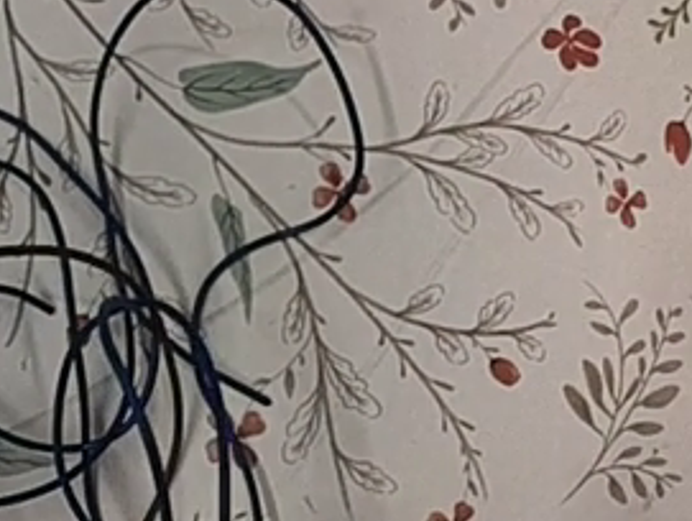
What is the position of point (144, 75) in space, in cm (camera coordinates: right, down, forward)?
(-4.9, -4.5, 20.5)

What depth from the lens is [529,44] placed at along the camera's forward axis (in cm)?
22.5

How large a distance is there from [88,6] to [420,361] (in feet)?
0.393

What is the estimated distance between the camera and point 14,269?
0.619 feet

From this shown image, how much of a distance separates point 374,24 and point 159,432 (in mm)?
114

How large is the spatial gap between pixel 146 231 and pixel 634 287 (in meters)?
0.122

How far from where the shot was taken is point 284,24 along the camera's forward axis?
21.4 cm

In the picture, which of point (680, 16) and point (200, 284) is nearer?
point (200, 284)

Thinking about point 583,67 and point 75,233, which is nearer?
point 75,233

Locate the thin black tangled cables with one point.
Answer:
(67,330)

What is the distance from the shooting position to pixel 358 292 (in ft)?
0.663

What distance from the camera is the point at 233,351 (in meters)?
0.194

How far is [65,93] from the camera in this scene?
20.0 cm

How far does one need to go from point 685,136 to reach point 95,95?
157mm

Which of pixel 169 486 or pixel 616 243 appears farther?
pixel 616 243

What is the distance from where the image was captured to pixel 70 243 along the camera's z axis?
0.631 ft

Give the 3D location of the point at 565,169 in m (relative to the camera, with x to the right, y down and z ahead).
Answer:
(0.057, -0.022, 0.219)

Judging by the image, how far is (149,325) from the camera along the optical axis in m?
0.191
